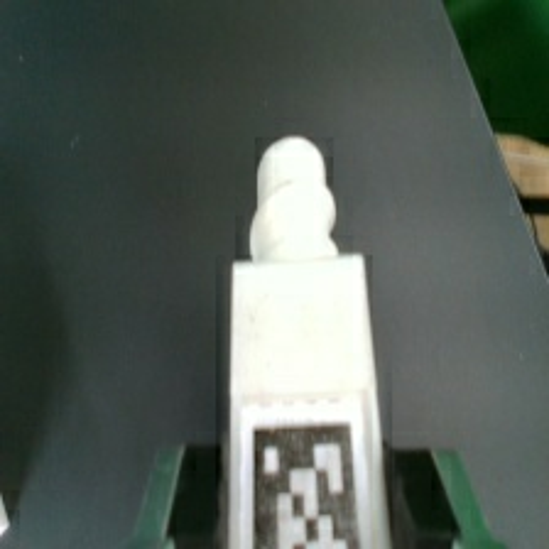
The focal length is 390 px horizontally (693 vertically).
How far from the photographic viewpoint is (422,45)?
201mm

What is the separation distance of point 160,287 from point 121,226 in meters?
0.03

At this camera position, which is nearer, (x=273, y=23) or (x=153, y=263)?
(x=153, y=263)

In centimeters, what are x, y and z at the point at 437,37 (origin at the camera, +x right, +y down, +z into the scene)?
(8.3, -6.8, 20.3)

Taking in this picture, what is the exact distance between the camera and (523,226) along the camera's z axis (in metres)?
0.18

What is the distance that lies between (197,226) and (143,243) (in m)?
0.02

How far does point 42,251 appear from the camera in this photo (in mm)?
169

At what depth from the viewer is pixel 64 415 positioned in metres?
0.16

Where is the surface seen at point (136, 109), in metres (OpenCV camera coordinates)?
(-0.068, -0.043, 0.185)

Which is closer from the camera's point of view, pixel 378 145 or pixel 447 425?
pixel 447 425

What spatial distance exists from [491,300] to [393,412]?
0.184ft

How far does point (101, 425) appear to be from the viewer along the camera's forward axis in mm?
157

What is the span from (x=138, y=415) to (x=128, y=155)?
0.07 m

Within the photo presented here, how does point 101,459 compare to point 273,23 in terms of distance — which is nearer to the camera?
point 101,459

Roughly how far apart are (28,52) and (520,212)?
0.24 meters

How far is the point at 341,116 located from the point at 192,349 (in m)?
0.10

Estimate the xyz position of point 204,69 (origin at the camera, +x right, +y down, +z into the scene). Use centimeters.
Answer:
(-3.6, -5.6, 19.1)

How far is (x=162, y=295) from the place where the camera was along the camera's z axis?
168 millimetres

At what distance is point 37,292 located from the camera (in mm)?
166

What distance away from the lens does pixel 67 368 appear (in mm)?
161

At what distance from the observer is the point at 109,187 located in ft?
0.58
